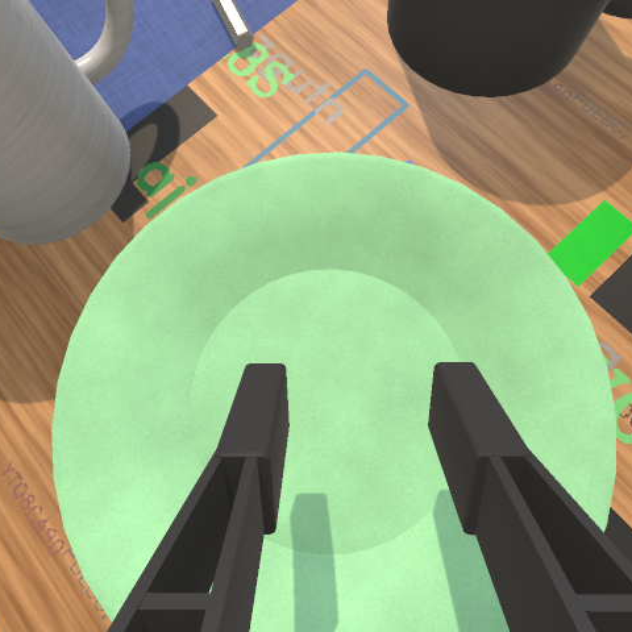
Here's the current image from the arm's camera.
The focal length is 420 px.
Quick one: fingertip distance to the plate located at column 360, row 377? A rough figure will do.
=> 45 millimetres.
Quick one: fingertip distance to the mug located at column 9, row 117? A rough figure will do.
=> 132 millimetres.
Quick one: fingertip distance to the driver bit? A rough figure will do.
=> 180 millimetres.
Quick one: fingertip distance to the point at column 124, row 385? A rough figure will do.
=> 88 millimetres.
